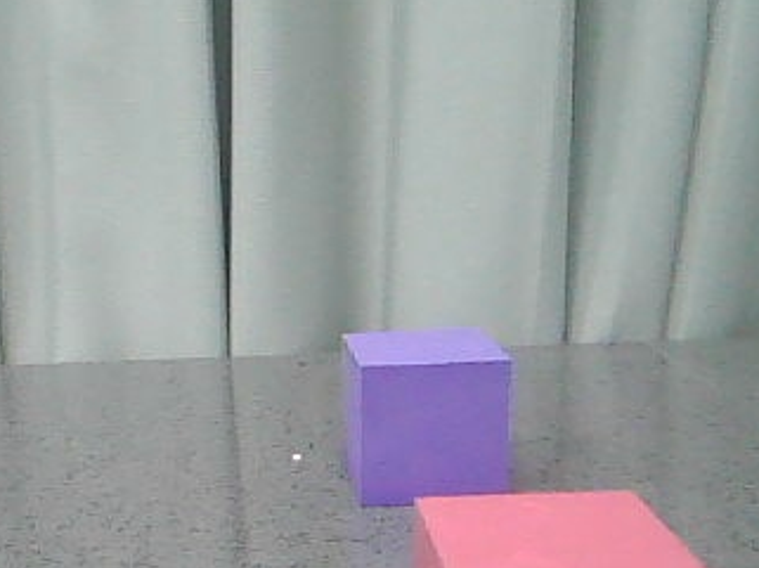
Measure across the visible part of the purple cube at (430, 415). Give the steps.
True span ≈ 6.3 cm
Opposite edges: (349, 419), (507, 413)
Span in pixels = √((507 - 349)² + (419 - 413)²) = 158 px
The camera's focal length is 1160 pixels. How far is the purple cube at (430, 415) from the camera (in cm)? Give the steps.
Depth = focal length × true span / span in pixels = 1160 × 6.3 / 158 = 46.3 cm
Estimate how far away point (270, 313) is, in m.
0.717
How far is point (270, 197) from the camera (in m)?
0.691
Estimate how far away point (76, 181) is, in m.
0.691
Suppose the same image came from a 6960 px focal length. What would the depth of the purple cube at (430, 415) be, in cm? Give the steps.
Depth = focal length × true span / span in pixels = 6960 × 6.3 / 158 = 277.5 cm
